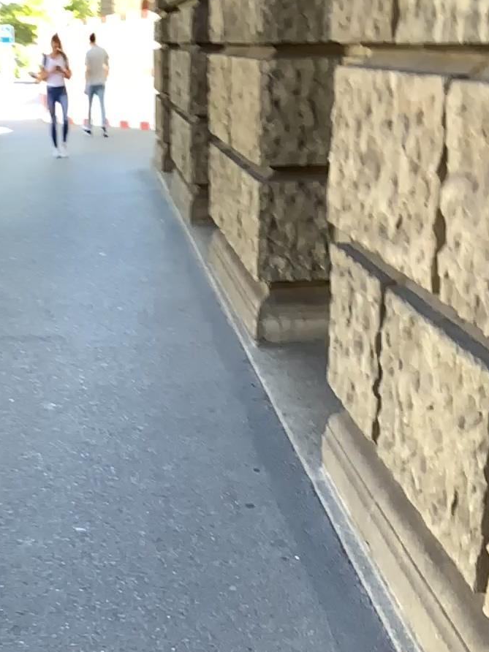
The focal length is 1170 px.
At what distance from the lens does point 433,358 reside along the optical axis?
253 centimetres

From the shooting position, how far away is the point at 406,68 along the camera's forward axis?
273cm

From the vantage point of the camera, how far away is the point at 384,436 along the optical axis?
3023 mm

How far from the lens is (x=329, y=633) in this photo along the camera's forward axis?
2.76 meters

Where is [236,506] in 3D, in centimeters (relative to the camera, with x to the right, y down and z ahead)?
(-2, 55, 354)

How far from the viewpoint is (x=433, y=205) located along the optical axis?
2.50 meters

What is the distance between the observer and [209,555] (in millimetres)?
3199

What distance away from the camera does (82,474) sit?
3.84 metres

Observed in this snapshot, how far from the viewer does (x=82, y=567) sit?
3.14 metres

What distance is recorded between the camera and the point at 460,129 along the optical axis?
2.31 metres
